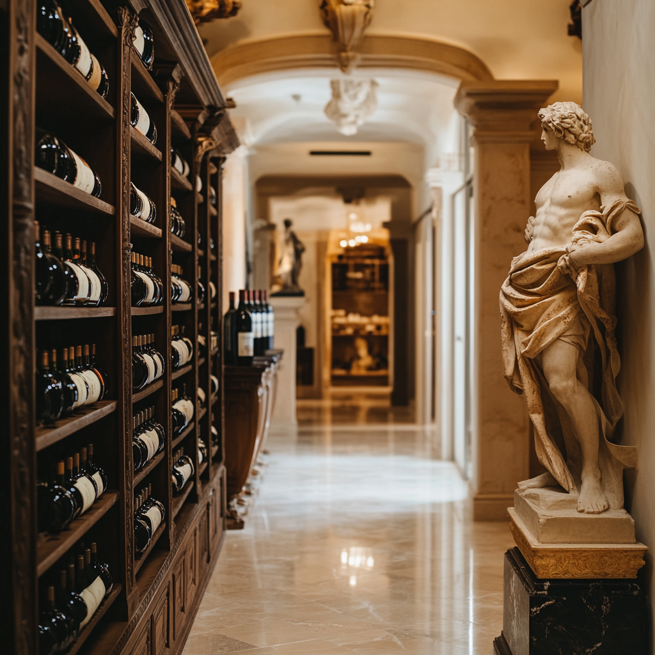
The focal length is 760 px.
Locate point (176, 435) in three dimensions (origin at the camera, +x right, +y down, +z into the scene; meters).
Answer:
(-0.70, 0.50, 3.51)

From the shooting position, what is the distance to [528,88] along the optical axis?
5.39 meters

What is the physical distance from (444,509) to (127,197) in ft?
13.9

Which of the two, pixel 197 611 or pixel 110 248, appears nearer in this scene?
pixel 110 248

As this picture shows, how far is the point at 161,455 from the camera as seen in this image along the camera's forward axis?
3.09m

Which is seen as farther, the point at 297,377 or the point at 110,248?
the point at 297,377

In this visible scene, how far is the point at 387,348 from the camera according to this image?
15.7m

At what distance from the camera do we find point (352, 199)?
12.5 m

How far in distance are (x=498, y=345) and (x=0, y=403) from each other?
14.9ft

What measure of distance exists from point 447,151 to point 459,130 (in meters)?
0.60

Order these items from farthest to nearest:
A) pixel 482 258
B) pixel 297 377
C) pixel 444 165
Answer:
pixel 297 377 → pixel 444 165 → pixel 482 258

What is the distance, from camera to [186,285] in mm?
3832

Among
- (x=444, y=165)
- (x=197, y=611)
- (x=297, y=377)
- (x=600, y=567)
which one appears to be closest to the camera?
(x=600, y=567)

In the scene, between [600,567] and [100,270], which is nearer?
[100,270]

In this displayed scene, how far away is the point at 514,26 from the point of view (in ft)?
18.6

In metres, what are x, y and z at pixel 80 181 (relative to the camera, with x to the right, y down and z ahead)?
(-0.65, -0.39, 2.03)

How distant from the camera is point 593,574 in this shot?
2.80 meters

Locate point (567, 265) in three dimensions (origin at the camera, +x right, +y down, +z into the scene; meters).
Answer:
(0.89, -0.23, 2.84)

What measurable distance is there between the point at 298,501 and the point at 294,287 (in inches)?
220

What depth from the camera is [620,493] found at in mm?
2936

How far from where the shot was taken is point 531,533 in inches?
117

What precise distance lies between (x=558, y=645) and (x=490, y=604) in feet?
3.78

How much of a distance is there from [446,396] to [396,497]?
194 cm
